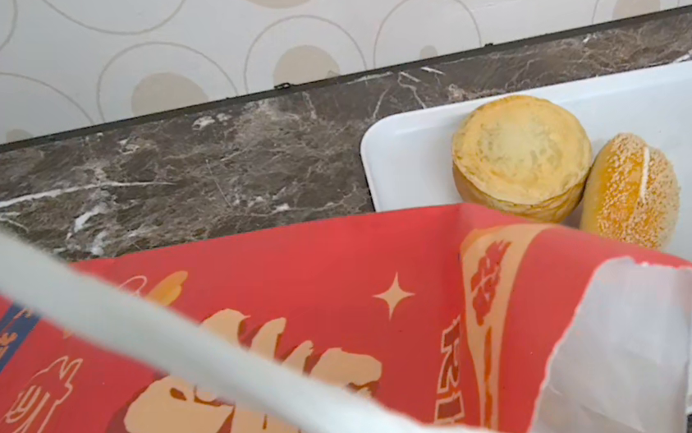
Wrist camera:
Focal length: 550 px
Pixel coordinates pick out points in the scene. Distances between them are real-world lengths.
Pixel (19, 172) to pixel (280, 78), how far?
19.9 centimeters.
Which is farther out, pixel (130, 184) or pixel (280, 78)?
Pixel (280, 78).
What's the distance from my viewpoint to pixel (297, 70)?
52.7 centimeters.
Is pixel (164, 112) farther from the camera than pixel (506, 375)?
Yes.
